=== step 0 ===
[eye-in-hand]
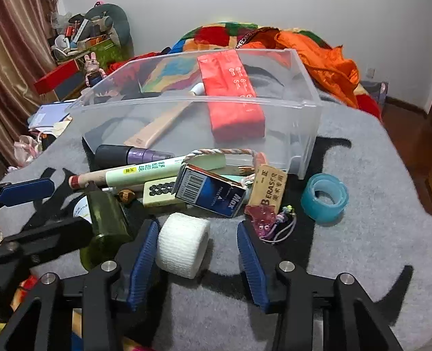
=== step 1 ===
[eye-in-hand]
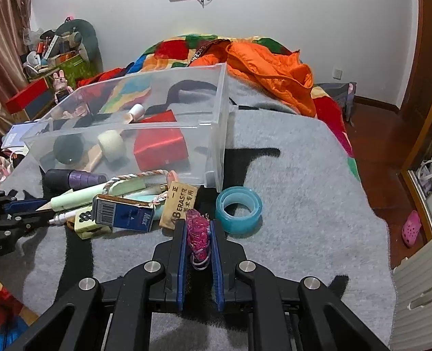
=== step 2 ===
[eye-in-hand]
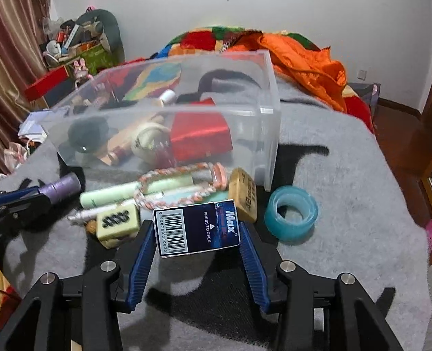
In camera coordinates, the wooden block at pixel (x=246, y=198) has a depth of 151 mm.
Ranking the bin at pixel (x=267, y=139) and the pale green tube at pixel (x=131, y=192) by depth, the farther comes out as the pale green tube.
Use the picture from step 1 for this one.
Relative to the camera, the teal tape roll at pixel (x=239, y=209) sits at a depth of 189 mm.
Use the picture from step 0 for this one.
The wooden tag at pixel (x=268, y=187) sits 155 mm from the camera.
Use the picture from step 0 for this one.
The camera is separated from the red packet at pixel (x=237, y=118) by 159 mm.
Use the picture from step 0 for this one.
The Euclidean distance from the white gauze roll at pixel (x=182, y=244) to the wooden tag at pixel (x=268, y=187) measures 77 mm.
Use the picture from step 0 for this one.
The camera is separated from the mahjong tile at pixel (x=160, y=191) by 165 mm.
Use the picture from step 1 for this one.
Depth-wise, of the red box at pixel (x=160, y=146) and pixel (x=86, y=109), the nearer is the red box at pixel (x=160, y=146).
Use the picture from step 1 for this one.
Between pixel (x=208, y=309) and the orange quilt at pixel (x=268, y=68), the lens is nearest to pixel (x=208, y=309).
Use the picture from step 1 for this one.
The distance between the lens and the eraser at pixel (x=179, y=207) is 167 mm.
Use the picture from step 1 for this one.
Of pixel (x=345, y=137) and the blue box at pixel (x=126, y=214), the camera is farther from pixel (x=345, y=137).
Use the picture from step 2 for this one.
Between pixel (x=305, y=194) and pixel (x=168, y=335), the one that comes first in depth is pixel (x=168, y=335).
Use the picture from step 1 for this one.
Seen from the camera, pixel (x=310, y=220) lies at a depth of 171 mm.
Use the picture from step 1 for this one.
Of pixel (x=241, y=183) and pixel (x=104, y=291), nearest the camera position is pixel (x=104, y=291).
